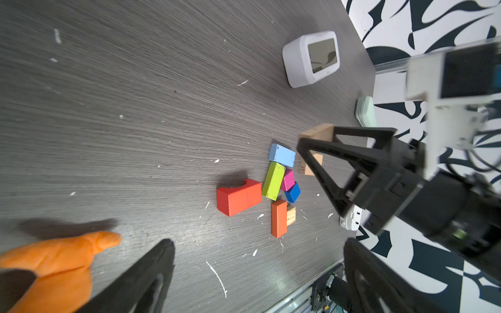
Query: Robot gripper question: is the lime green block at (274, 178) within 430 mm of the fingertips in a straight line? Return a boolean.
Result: true
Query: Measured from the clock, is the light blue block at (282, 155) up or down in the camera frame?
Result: down
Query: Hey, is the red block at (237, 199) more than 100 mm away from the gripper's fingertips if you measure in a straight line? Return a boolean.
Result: true
